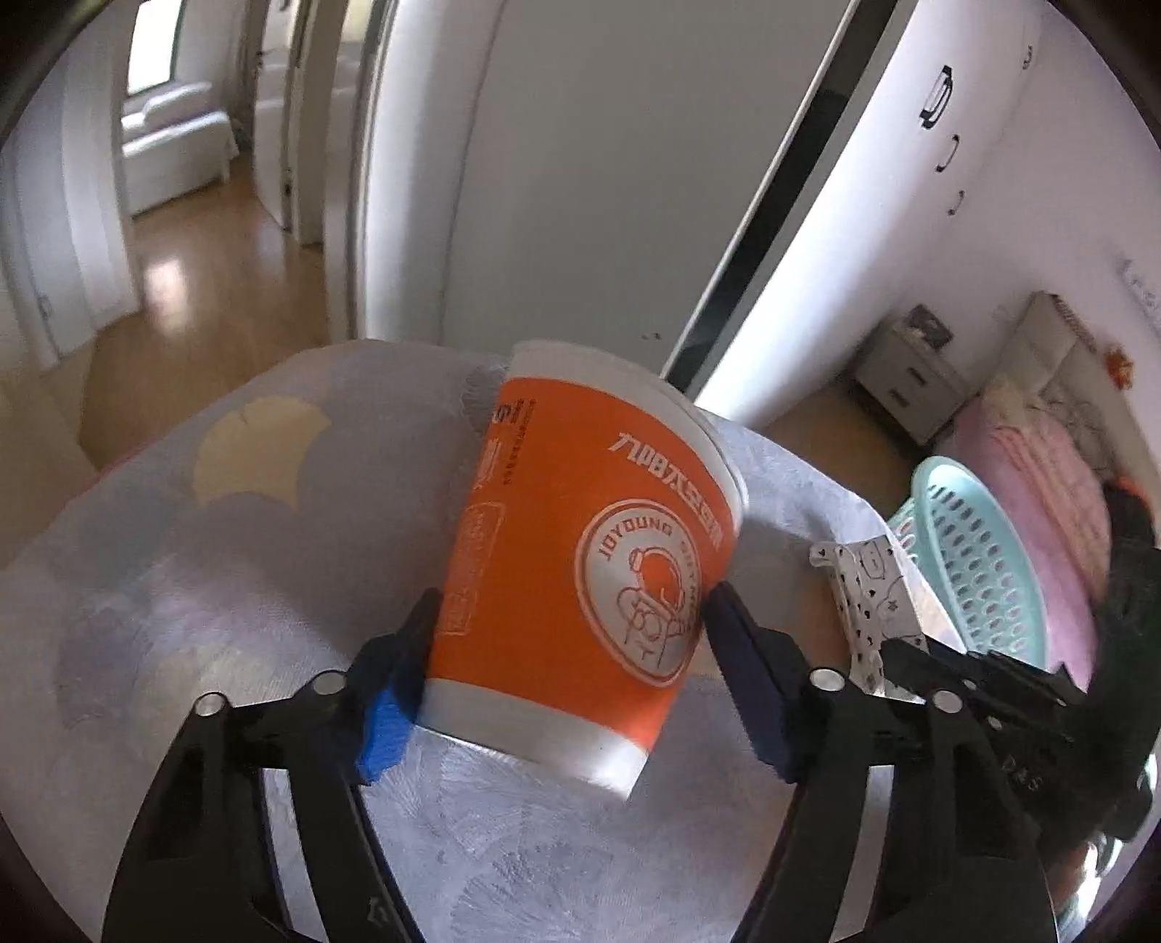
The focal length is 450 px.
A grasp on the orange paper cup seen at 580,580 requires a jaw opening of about 63 millimetres.
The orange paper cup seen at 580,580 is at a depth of 90 millimetres.
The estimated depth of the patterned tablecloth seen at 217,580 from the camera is 98 millimetres.
